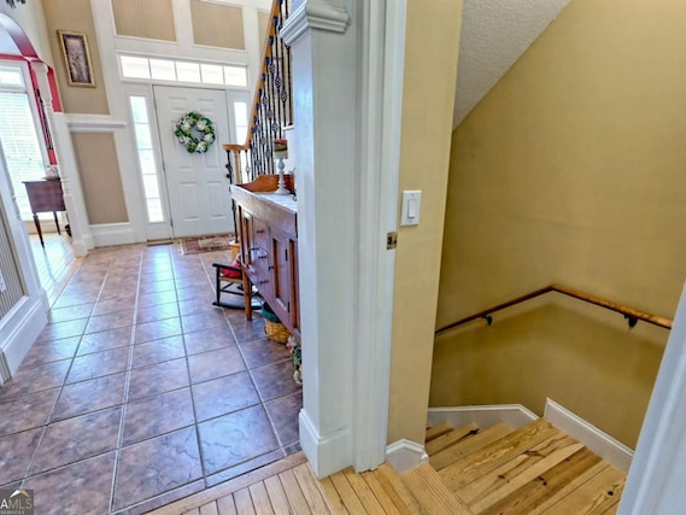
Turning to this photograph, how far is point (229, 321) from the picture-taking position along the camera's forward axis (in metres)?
2.73

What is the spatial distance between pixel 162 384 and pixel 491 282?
2.15 metres

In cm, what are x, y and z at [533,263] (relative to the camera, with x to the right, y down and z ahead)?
(114, 4, 209)

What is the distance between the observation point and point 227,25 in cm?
472

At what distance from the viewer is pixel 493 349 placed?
2432mm

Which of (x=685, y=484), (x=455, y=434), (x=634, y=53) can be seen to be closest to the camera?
(x=685, y=484)

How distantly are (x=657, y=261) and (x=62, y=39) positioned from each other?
581 centimetres

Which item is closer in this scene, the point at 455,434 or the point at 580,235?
the point at 580,235

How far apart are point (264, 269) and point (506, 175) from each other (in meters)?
1.59

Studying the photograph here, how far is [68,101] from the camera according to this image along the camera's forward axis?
4170 millimetres

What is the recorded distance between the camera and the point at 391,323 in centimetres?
128

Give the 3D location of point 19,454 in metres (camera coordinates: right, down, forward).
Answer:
(-1.40, 0.85, 1.51)

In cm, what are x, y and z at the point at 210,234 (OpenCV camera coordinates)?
(-202, -35, 534)

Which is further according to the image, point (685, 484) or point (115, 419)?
point (115, 419)

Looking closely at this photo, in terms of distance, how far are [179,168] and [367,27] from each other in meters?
4.61

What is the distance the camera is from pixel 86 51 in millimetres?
4147

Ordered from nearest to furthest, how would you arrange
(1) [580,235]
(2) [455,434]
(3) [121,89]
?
1. (1) [580,235]
2. (2) [455,434]
3. (3) [121,89]

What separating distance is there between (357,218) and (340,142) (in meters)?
0.25

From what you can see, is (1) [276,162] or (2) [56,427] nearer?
(2) [56,427]

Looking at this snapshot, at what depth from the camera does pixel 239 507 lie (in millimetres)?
1279

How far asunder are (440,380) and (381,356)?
1931 mm

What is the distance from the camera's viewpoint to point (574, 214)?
1.84 m

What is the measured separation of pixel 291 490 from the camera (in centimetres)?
134
